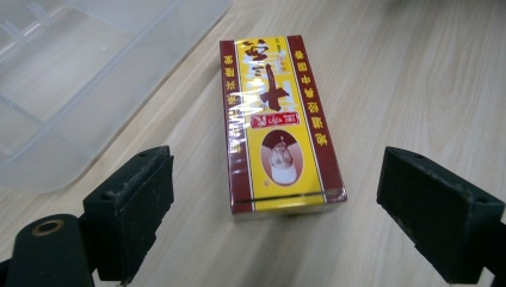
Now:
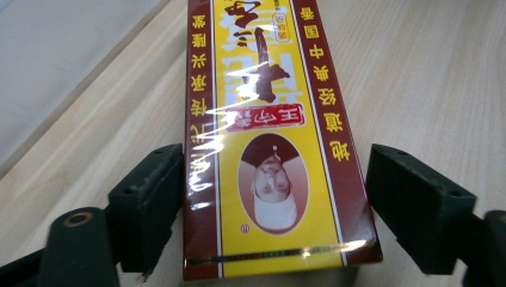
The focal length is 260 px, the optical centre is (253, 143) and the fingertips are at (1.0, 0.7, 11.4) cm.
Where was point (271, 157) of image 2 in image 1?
[280, 143]
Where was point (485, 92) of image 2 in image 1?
[418, 105]
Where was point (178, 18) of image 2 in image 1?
[207, 55]
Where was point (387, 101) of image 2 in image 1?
[354, 110]
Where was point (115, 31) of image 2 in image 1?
[167, 65]
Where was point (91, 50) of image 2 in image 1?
[153, 78]
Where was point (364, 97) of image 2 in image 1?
[338, 108]
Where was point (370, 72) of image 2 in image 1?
[342, 92]
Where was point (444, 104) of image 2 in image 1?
[391, 113]
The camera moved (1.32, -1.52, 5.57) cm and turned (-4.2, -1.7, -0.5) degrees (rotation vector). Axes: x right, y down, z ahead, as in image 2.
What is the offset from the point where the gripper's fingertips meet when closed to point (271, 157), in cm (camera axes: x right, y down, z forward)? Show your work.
Same point in image 1: (280, 143)
Lens distortion: small
Corrected for the turn = (280, 143) rotated by (4.2, 1.7, 0.5) degrees = (288, 124)
Shift in y = 124 - 157 = -33 px
Pixels from centre = 124 - 143 = -19 px
Depth = (focal length * move down - pixels from centre * move ahead) / shift = (260 * (-1.52) - (-19) * 5.57) / (-33) = (-395.2 - (-105.83)) / (-33) = -289.37 / (-33) = 8.8 cm
Right of the camera = (x - centre x) * depth / focal length = (271 - 253) * 8.8 / 260 = 0.6 cm
Down from the camera = (y - centre y) * depth / focal length = (157 - 143) * 8.8 / 260 = 0.5 cm
Offset = (right, down, depth) - fingertips = (0.6, 0.5, 8.8) - (1.0, 0.7, 11.4) = (-0.4, -0.2, -2.6) cm
Between the fingers? maybe
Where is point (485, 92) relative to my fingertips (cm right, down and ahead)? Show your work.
Same point in image 1: (418, 105)
Lens distortion: small
Corrected for the turn = (418, 105) rotated by (4.2, 1.7, 0.5) degrees = (432, 86)
Shift in x = 432 - 485 = -53 px
Pixels from centre = 432 - 253 = 179 px
Depth = (focal length * move right - pixels from centre * move ahead) / shift = (260 * 1.32 - 179 * 5.57) / (-53) = (343.2 - 997.03) / (-53) = -653.83 / (-53) = 12.3 cm
Right of the camera = (x - centre x) * depth / focal length = (485 - 253) * 12.3 / 260 = 11.0 cm
Down from the camera = (y - centre y) * depth / focal length = (92 - 143) * 12.3 / 260 = -2.4 cm
Offset = (right, down, depth) - fingertips = (11.0, -2.4, 12.3) - (1.0, 0.7, 11.4) = (10.0, -3.1, 0.9) cm
Between the fingers? no
